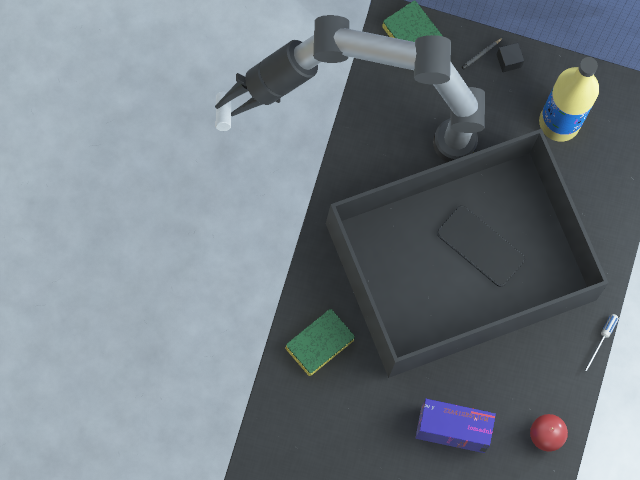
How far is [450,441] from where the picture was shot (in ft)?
14.099

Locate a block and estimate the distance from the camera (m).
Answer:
[510, 57], 4.498 m

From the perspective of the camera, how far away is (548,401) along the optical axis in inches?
171.93

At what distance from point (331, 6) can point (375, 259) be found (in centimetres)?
107.6

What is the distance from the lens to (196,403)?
16.685 feet

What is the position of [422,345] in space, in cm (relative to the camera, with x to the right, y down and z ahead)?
(18.0, 18.5, 437.5)

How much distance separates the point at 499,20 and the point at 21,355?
118.6 centimetres

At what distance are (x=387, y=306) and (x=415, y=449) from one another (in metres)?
0.259

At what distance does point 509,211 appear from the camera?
4.454m

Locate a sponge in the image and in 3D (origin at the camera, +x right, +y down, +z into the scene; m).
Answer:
(320, 342), at (0.001, 0.179, 4.338)

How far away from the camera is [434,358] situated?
171.28 inches

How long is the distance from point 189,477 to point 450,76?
1293mm

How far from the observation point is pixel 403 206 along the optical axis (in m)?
4.442

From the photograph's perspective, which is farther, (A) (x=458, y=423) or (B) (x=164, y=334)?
(B) (x=164, y=334)

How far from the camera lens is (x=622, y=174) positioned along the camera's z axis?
449.1 cm

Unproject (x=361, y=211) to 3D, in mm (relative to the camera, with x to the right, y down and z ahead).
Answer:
(74, -51, 4416)

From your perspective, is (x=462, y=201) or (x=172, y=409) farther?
(x=172, y=409)

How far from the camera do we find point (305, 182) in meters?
5.231
